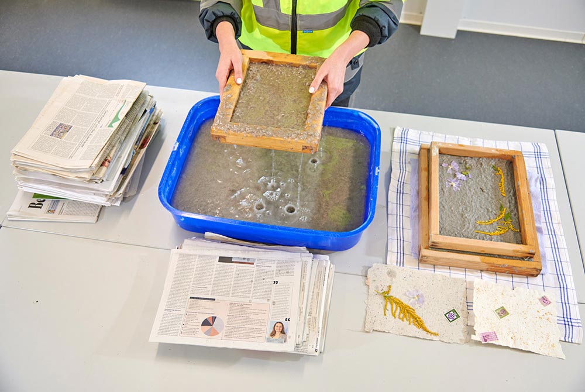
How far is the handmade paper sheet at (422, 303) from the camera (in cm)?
134.0
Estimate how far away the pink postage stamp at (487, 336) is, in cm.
127.3
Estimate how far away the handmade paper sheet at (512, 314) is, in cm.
130.4
